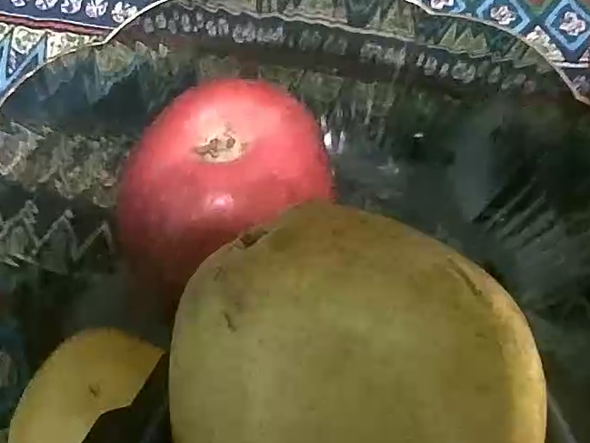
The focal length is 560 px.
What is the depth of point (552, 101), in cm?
18.7
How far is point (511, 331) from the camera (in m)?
0.084
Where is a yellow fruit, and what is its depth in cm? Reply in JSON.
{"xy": [69, 397], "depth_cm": 11.2}
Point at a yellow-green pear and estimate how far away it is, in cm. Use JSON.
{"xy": [359, 415], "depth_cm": 7.0}
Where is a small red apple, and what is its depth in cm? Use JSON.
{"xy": [222, 170], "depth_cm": 14.4}
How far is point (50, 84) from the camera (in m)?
0.168
